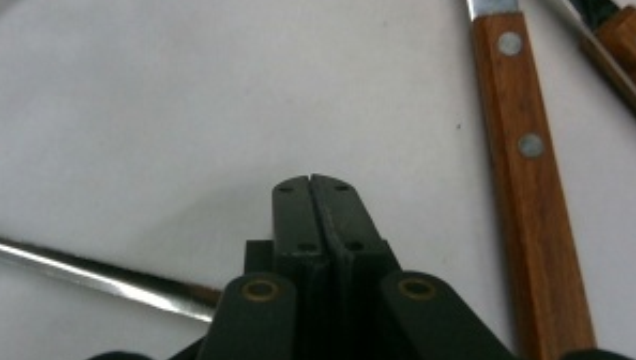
Question: Between the point at x=163, y=298 and the point at x=617, y=313, which is nearer the lens?
Answer: the point at x=163, y=298

Question: Depth-wise, which is further back, the point at x=41, y=243 or the point at x=534, y=24?
Answer: the point at x=534, y=24

Question: How far back from the lens is the point at x=523, y=116 in inches? Spell it out.
Answer: five inches

Question: What distance is the point at x=622, y=71 from the camera at in inches? Spell it out.
Answer: five inches

Question: Could you tell me how far apart the point at x=523, y=116 and the point at x=41, y=243 really are in inches? Spell it out.
Answer: five inches

Question: Does the gap between the lens and the point at x=373, y=174 exceed 7 inches? Reply YES or NO.
Answer: NO

Question: Can you estimate how far the point at x=534, y=24 is from the point at x=617, y=313 in inches? Spell it out.
Answer: three inches

